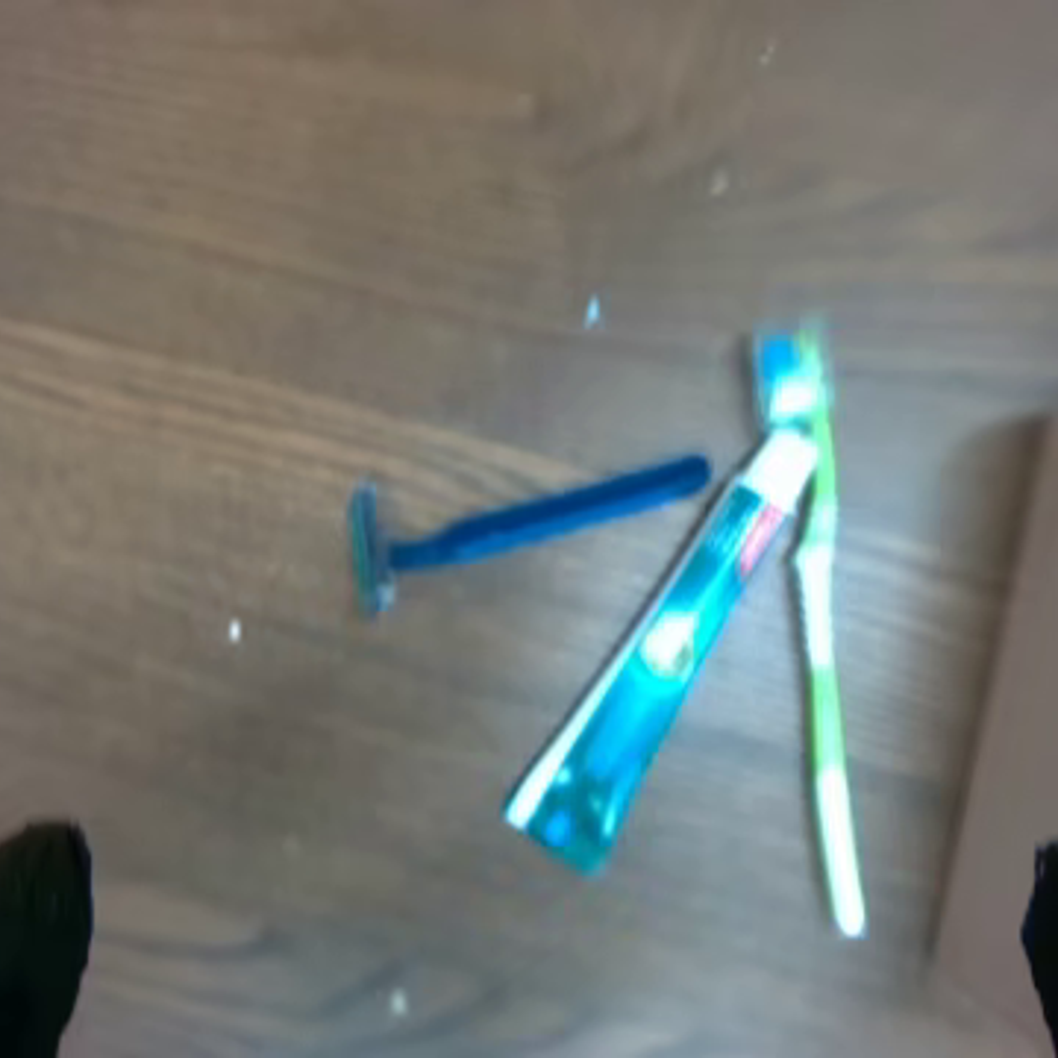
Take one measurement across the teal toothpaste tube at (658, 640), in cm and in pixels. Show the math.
True size ≈ 14.6 cm
Edges: (546, 848), (771, 432)
Size in the image = sqrt((771 - 546)^2 + (848 - 432)^2) = 473 px
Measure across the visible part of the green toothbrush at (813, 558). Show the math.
True size ≈ 19.0 cm
Edges: (787, 333), (858, 937)
Size in the image = sqrt((858 - 787)^2 + (937 - 333)^2) = 608 px
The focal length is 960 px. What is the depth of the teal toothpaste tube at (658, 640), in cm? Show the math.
Distance from the camera = focal length * true size / size in the image = 960 * 14.6 / 473 = 29.6 cm
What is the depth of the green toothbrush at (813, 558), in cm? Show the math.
Distance from the camera = focal length * true size / size in the image = 960 * 19.0 / 608 = 30.0 cm
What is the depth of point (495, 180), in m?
0.323
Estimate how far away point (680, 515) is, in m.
0.309
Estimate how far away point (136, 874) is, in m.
0.290
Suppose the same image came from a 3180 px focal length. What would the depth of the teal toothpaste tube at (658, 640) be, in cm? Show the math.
Distance from the camera = focal length * true size / size in the image = 3180 * 14.6 / 473 = 98.2 cm
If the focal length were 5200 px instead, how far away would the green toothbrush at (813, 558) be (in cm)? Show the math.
Distance from the camera = focal length * true size / size in the image = 5200 * 19.0 / 608 = 162.5 cm
